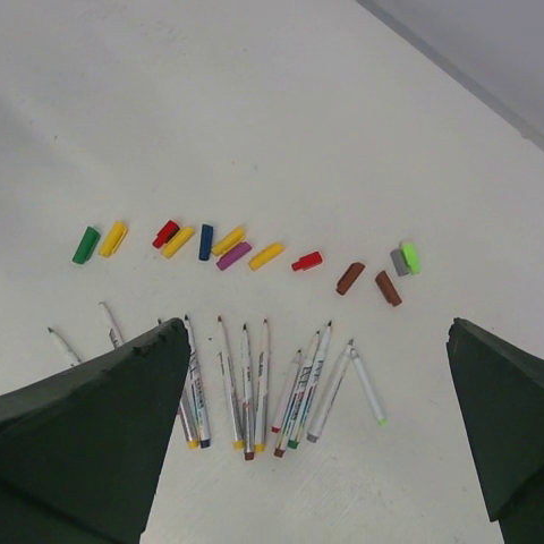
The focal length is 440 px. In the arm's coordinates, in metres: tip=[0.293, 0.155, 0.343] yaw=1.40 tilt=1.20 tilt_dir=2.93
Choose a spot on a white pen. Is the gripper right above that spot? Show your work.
White pen: at (342, 362)
Spot straight below the gripper: (288, 387)
Offset right in the image ≈ 0.055 m
Offset up in the image ≈ 0.026 m
Image right, in the arm's axes = (cos(yaw), sin(yaw)) = (cos(1.40), sin(1.40)) = (0.170, 0.985)
Image up, in the arm's axes = (-sin(yaw), cos(yaw)) = (-0.985, 0.170)
Move = offset right × image right + offset up × image up = 0.055 × (0.170, 0.985) + 0.026 × (-0.985, 0.170) = (-0.016, 0.059) m
New position = tip + move = (0.293, 0.155) + (-0.016, 0.059) = (0.277, 0.214) m
Length of the move = √((-0.016)² + 0.059²) = 0.061 m
Lined up (within 0.02 m)? 0.061 ≥ 0.02, so no
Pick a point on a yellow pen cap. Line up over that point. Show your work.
Yellow pen cap: at (184, 235)
Spot straight below the gripper: (288, 387)
Offset right in the image ≈ -0.120 m
Offset up in the image ≈ 0.161 m
Image right, in the arm's axes = (cos(yaw), sin(yaw)) = (cos(1.40), sin(1.40)) = (0.170, 0.985)
Image up, in the arm's axes = (-sin(yaw), cos(yaw)) = (-0.985, 0.170)
Move = offset right × image right + offset up × image up = -0.120 × (0.170, 0.985) + 0.161 × (-0.985, 0.170) = (-0.179, -0.091) m
New position = tip + move = (0.293, 0.155) + (-0.179, -0.091) = (0.114, 0.064) m
Length of the move = √((-0.179)² + (-0.091)²) = 0.201 m
Lined up to begin with (within 0.02 m)? 0.201 ≥ 0.02, so no
